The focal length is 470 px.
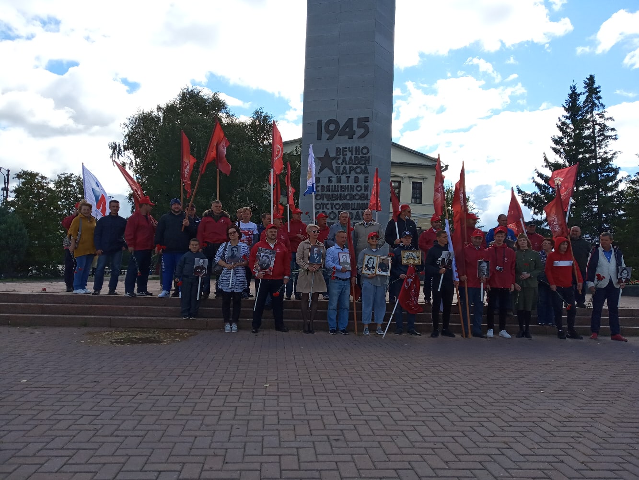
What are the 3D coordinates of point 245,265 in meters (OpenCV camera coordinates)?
(-1.45, 0.49, 9.20)

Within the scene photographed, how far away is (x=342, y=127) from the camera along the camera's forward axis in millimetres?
14469

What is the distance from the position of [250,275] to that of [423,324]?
3.81m

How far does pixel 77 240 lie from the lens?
998 cm

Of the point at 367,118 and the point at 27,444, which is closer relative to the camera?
the point at 27,444

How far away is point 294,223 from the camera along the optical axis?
1084 cm

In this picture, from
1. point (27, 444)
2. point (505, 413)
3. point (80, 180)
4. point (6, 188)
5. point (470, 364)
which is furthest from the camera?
point (80, 180)

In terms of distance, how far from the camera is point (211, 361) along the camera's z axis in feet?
21.1

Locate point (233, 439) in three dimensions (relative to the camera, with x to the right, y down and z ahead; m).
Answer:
(-0.70, 1.61, 3.81)

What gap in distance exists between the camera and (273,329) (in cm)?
930

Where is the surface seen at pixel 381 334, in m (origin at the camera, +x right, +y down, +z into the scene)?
(1.21, 1.85, 9.17)

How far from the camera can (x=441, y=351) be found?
777 centimetres

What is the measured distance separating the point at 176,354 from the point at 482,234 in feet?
21.1

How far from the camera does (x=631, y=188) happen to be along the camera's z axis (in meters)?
34.0

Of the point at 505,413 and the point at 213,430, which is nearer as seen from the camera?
the point at 213,430

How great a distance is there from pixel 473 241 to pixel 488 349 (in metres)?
2.46

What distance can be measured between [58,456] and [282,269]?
572 centimetres

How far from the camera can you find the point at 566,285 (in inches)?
378

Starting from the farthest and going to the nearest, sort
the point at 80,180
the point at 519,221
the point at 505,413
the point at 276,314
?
the point at 80,180, the point at 519,221, the point at 276,314, the point at 505,413

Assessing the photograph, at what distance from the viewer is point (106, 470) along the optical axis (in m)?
3.22

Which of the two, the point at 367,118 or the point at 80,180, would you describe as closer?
the point at 367,118

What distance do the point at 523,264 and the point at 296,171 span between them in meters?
27.5

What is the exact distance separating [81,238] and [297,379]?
6664 millimetres
